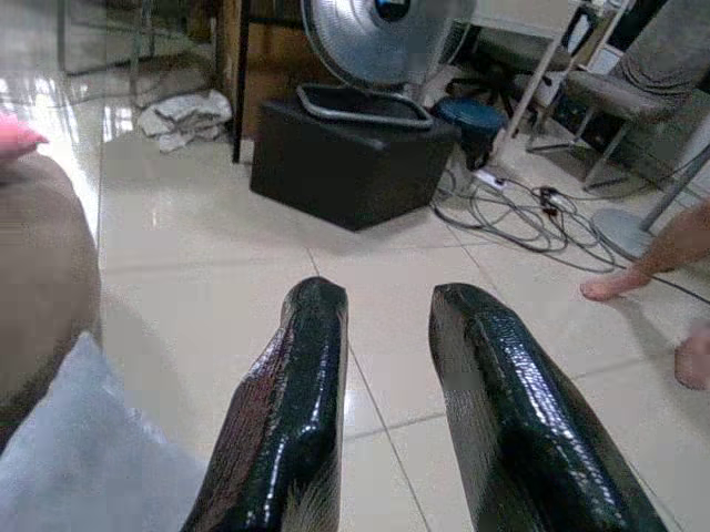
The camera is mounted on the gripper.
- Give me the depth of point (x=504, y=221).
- Maybe 152.6 centimetres.
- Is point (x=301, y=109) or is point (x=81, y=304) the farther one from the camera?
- That's point (x=301, y=109).
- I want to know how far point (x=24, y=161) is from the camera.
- Estimated at 69.2 centimetres.
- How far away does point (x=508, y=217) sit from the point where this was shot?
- Estimated at 154.9 centimetres.
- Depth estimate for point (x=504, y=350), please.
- Its depth is about 6.8 centimetres.
